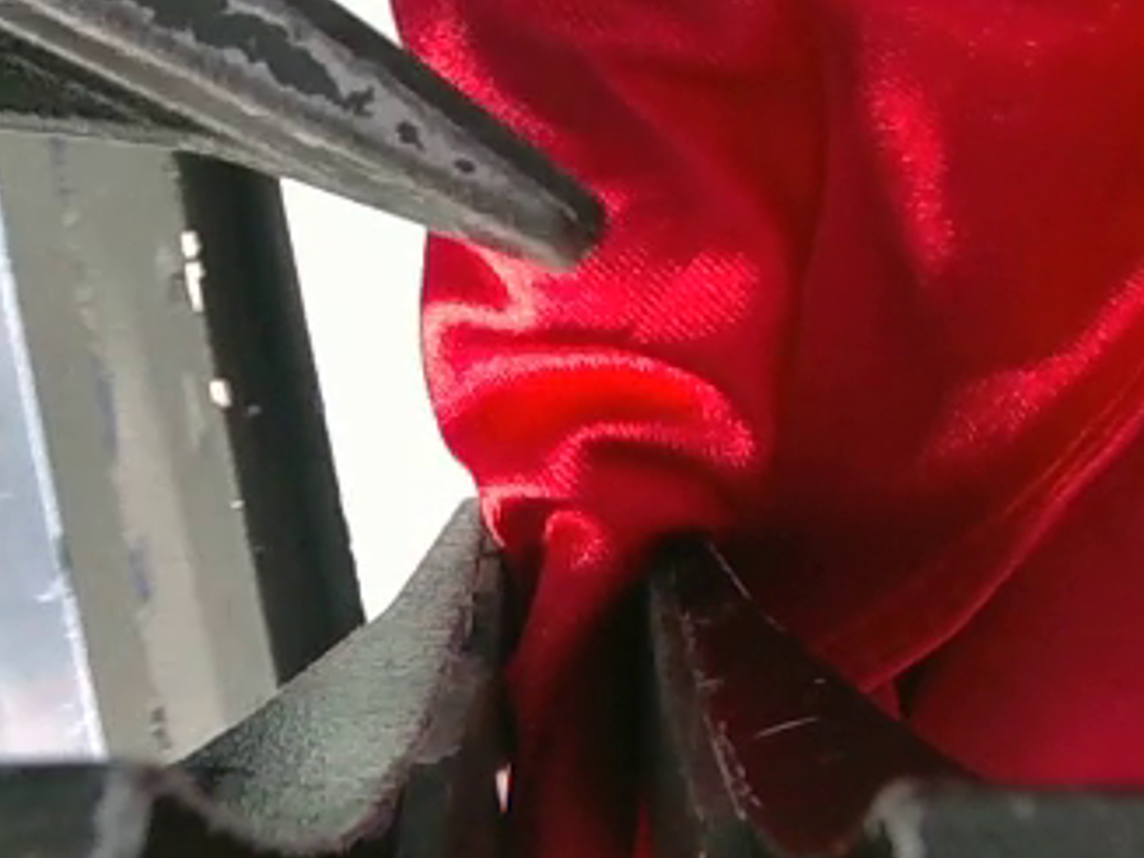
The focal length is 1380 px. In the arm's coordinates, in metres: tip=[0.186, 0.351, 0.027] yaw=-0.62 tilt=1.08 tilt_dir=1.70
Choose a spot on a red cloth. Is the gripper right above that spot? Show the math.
Red cloth: at (1103, 15)
Spot straight below the gripper: (698, 483)
Gap right in the image ~ 0.053 m
Gap up in the image ~ 0.050 m
Image right, in the arm's axes = (cos(yaw), sin(yaw)) = (cos(-0.62), sin(-0.62)) = (0.814, -0.581)
Image up, in the arm's axes = (-sin(yaw), cos(yaw)) = (0.581, 0.814)
Move = gap right * image right + gap up * image up = 0.053 * (0.814, -0.581) + 0.050 * (0.581, 0.814) = (0.072, 0.010) m
New position = tip + move = (0.186, 0.351) + (0.072, 0.010) = (0.258, 0.361) m
Distance to move = sqrt(0.072**2 + 0.010**2) = 0.073 m
Lined up (within 0.02 m)? 0.073 >= 0.02, so no
